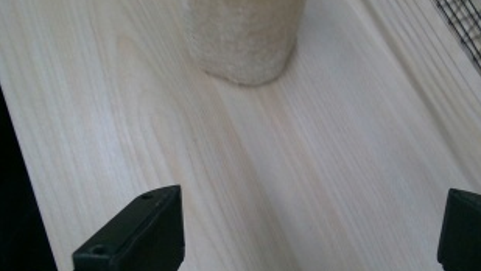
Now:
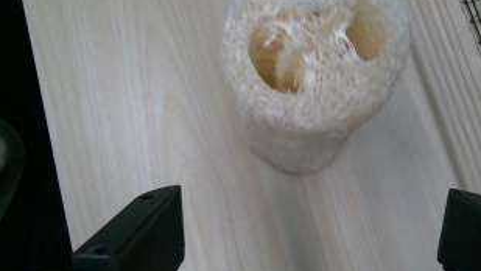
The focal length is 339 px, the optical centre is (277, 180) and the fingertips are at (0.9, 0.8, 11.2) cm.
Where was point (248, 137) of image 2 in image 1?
[198, 48]
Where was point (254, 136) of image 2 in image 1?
[202, 40]
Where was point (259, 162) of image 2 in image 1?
[214, 81]
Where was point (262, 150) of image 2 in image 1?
[213, 59]
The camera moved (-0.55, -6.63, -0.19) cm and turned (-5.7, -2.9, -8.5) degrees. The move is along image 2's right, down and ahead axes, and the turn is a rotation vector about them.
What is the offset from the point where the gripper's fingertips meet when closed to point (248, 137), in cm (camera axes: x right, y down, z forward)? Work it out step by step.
Same point in image 1: (198, 48)
Lens distortion: small
With the camera's turn undone = (198, 48) rotated by (5.7, 2.9, 8.5) degrees = (236, -1)
Shift in y = -1 − 137 = -138 px
Pixels from centre = -1 − 180 = -181 px
Depth = (focal length × move down − pixels from centre × move ahead) ÷ shift = (339 × (-6.63) − (-181) × (-0.19)) ÷ (-138) = (-2247.57 − 34.39) ÷ (-138) = -2281.96 ÷ (-138) = 16.5 cm
Right of the camera = (x − centre x) × depth ÷ focal length = (248 − 277) × 16.5 ÷ 339 = -1.4 cm
Down from the camera = (y − centre y) × depth ÷ focal length = (137 − 180) × 16.5 ÷ 339 = -2.1 cm
Offset = (right, down, depth) − fingertips = (-1.4, -2.1, 16.5) − (0.9, 0.8, 11.2) = (-2.3, -2.9, 5.3) cm
Between the fingers? no
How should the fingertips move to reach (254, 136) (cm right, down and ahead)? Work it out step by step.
Same point in image 1: (202, 40)
Lens distortion: small
With the camera's turn undone = (202, 40) rotated by (5.7, 2.9, 8.5) degrees = (241, -9)
Shift in y = -9 − 136 = -145 px
Pixels from centre = -9 − 180 = -189 px
Depth = (focal length × move down − pixels from centre × move ahead) ÷ shift = (339 × (-6.63) − (-189) × (-0.19)) ÷ (-145) = (-2247.57 − 35.91) ÷ (-145) = -2283.48 ÷ (-145) = 15.7 cm
Right of the camera = (x − centre x) × depth ÷ focal length = (254 − 277) × 15.7 ÷ 339 = -1.1 cm
Down from the camera = (y − centre y) × depth ÷ focal length = (136 − 180) × 15.7 ÷ 339 = -2.0 cm
Offset = (right, down, depth) − fingertips = (-1.1, -2.0, 15.7) − (0.9, 0.8, 11.2) = (-2.0, -2.8, 4.5) cm
Between the fingers? no
